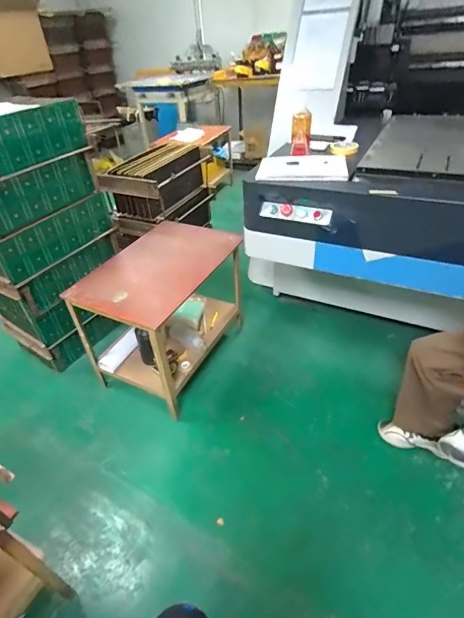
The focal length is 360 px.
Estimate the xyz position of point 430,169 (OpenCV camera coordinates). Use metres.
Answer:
(0.614, -0.432, 1.141)

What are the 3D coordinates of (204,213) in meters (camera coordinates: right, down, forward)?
(-0.176, -0.603, 2.243)

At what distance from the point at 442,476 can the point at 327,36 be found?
6.106 feet

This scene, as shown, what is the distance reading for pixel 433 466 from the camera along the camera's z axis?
4.088ft

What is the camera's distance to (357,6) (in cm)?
154.5

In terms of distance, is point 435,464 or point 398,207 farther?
point 435,464

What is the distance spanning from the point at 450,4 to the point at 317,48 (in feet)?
1.937

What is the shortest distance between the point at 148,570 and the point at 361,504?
68.7 centimetres

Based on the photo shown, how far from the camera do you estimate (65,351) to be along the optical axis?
1.625 meters

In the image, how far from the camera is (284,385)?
58.87 inches

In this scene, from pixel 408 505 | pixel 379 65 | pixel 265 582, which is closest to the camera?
pixel 265 582

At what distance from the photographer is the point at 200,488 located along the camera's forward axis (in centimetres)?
120.9

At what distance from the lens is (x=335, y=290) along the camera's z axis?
70.70 inches

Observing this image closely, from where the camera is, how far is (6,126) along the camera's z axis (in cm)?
110.7

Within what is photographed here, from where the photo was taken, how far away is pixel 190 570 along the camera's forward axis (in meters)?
1.025

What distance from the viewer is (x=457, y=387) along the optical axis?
41.40 inches

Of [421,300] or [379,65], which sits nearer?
[421,300]

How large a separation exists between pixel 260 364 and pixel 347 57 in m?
1.425

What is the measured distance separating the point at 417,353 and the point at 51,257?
1326 millimetres

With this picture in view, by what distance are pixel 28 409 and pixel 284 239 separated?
1305mm

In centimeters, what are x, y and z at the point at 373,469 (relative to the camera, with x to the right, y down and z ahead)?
(48.4, 55.4, 126.1)

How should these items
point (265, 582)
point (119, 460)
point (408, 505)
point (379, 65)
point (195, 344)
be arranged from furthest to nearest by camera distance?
point (379, 65) → point (195, 344) → point (119, 460) → point (408, 505) → point (265, 582)

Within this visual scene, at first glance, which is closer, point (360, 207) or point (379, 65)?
point (360, 207)
